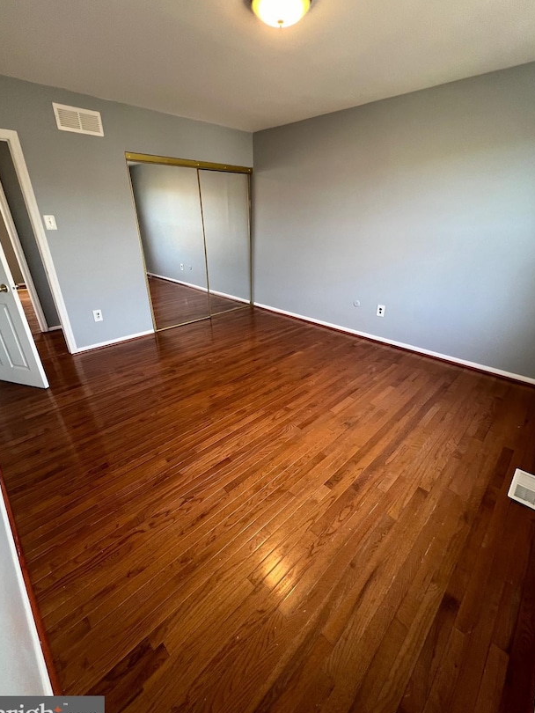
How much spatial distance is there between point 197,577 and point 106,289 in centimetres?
307

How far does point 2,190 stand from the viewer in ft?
11.0

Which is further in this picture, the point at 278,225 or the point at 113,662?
the point at 278,225

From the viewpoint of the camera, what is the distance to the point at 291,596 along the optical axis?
3.92 feet

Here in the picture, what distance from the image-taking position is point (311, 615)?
1.14 metres

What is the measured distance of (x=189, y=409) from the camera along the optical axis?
7.64 feet

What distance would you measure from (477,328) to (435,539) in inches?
87.0

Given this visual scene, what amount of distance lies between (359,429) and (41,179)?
3.52 meters

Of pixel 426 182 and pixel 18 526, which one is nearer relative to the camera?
pixel 18 526

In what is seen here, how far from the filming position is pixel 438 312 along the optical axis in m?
3.04

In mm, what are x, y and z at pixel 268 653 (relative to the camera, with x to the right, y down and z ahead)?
(4, 1076, 1034)

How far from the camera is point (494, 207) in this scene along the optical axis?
8.29 ft

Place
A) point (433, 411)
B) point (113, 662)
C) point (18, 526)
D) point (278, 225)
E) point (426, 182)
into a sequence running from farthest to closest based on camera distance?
point (278, 225) → point (426, 182) → point (433, 411) → point (18, 526) → point (113, 662)

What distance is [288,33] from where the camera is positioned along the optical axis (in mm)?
1797

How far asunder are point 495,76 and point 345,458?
314 centimetres

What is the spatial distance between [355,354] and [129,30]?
3063 mm

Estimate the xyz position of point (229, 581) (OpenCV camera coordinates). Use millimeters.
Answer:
(-167, 975, 1240)

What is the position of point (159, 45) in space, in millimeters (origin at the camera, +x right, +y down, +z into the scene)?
(-700, -2016, 1899)

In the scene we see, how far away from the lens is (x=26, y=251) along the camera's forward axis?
3.56 m

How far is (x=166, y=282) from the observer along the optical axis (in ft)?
17.0

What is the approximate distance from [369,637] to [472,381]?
244 cm

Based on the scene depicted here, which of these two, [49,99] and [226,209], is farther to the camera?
[226,209]

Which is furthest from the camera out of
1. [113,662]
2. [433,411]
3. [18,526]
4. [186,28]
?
[433,411]
